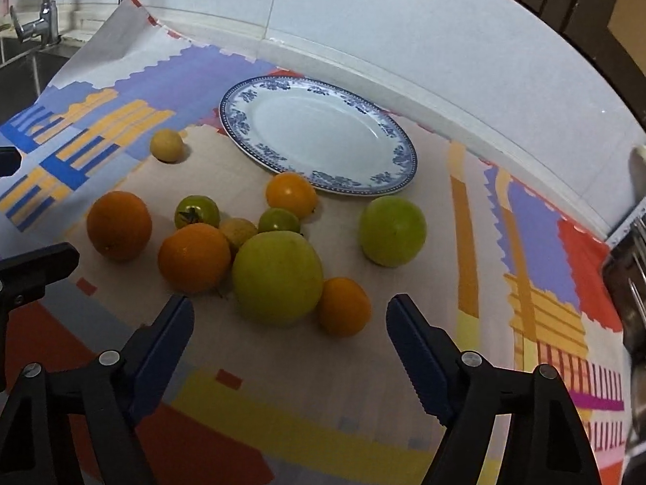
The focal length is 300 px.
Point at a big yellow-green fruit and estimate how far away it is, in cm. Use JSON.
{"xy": [276, 270], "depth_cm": 14.0}
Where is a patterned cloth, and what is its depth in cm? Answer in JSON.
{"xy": [295, 418], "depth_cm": 12.9}
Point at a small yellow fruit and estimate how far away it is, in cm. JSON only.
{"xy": [165, 146], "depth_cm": 21.9}
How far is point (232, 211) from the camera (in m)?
0.21
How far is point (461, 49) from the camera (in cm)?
30.2
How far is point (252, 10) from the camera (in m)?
0.37
